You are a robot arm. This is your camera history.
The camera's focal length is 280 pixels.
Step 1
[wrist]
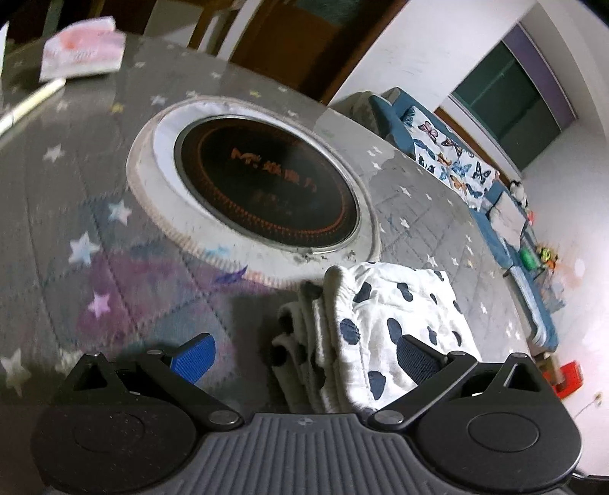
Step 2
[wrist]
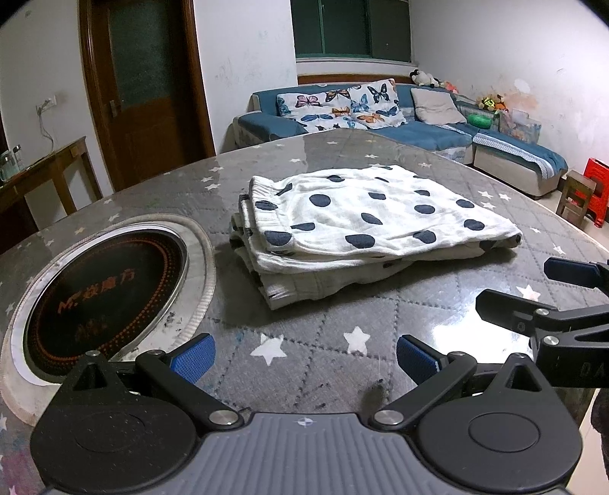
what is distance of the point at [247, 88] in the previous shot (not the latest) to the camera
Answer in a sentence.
Relative to the camera, the point at [247, 88] in the previous shot (not the latest) sits at a depth of 0.414 m.
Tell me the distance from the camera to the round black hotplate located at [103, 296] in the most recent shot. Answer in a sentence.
The round black hotplate located at [103, 296] in the most recent shot is at a depth of 0.235 m.
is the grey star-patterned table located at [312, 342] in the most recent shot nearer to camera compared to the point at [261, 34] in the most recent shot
Yes
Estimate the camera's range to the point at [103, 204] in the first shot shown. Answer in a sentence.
The distance from the camera to the point at [103, 204] in the first shot shown is 0.173 m.
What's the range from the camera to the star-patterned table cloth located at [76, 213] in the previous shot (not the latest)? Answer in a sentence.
Relative to the camera, the star-patterned table cloth located at [76, 213] in the previous shot (not the latest) sits at a depth of 0.156 m.
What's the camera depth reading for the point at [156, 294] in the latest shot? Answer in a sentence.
The distance between the camera and the point at [156, 294] in the latest shot comes out to 0.234 m.
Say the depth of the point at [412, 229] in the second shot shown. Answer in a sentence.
The distance between the lens and the point at [412, 229] in the second shot shown is 0.230 m.
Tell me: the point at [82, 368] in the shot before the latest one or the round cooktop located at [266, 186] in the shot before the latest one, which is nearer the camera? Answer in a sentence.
Checking the point at [82, 368] in the shot before the latest one against the round cooktop located at [266, 186] in the shot before the latest one, the one with less depth is the point at [82, 368] in the shot before the latest one.
